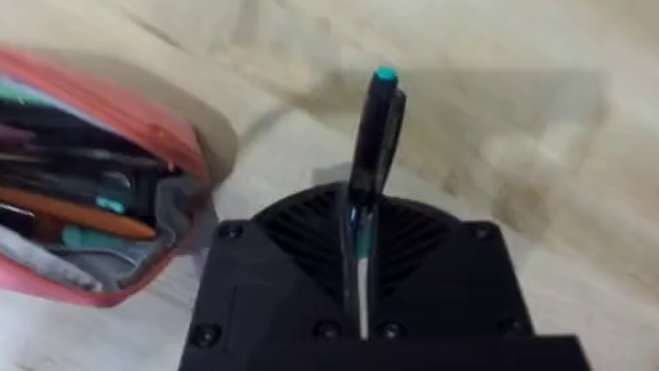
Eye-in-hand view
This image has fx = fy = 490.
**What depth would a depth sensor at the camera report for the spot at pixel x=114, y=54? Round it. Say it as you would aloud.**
eleven inches

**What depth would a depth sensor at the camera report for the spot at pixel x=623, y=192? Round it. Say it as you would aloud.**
eleven inches

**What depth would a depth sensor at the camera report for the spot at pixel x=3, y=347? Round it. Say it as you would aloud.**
twelve inches

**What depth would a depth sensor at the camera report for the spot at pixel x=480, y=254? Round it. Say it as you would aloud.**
six inches

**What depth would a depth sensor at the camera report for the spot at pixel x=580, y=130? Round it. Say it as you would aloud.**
eleven inches

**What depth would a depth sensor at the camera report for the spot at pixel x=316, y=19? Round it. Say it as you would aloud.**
ten inches

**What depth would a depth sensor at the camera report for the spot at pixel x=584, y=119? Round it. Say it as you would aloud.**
eleven inches

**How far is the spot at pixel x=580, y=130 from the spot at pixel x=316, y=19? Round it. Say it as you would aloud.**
six inches

